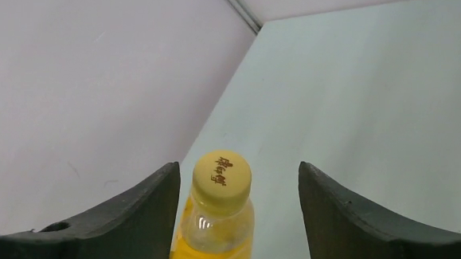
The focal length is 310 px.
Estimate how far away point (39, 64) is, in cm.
64.4
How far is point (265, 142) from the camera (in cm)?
67.4
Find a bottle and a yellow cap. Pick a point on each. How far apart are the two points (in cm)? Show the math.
Bottle: at (211, 246), depth: about 18.2 cm
Yellow cap: at (222, 173), depth: about 16.3 cm
Gap across the image: about 4.6 cm
Depth gap = 18.2 - 16.3 = 1.9 cm
Straight-line distance = sqrt(gap across the image^2 + depth gap^2) = sqrt(4.6^2 + 1.9^2) = 5.0 cm
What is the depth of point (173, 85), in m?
0.844
